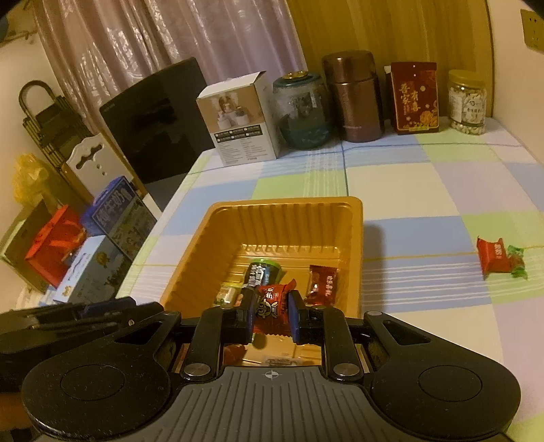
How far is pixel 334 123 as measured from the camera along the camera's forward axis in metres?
0.52

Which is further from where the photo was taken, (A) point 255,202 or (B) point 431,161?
(B) point 431,161

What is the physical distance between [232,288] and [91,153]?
4.261 ft

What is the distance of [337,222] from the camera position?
31.4 cm

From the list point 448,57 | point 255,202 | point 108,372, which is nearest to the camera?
point 108,372

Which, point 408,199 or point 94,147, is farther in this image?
point 94,147

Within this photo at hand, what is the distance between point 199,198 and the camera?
519 mm

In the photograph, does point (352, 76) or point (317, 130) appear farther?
point (317, 130)

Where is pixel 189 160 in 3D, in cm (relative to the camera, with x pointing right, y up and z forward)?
(-27.3, 25.5, 80.7)

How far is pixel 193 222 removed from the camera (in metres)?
0.47

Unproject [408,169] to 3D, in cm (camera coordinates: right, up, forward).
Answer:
(24.8, 11.9, 39.7)

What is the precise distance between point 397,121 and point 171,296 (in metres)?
0.53

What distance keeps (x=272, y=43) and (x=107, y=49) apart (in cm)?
110.9

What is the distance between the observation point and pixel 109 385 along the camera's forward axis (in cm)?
4.4

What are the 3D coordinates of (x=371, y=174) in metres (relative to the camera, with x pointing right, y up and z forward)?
(0.179, 0.108, 0.417)

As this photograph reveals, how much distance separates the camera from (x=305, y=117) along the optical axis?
47.8 cm

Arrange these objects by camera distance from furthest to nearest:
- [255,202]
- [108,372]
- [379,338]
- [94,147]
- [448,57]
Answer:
[94,147], [448,57], [255,202], [379,338], [108,372]

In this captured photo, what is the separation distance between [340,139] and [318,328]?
20.86 inches

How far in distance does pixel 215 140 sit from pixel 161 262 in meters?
0.29

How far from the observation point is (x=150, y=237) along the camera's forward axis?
18.83 inches

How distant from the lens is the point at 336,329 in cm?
7.8

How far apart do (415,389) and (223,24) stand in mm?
1562

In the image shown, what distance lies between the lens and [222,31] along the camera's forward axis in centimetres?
105.0
